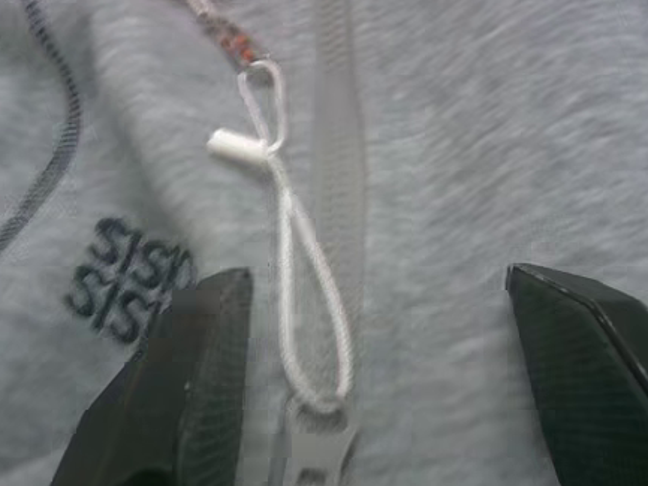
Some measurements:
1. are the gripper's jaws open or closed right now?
open, with a gap
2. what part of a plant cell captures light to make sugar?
the chloroplast
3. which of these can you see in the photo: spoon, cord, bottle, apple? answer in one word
cord
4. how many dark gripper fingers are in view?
there are two dark gripper fingers.
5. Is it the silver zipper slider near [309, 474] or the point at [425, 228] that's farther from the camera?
the point at [425, 228]
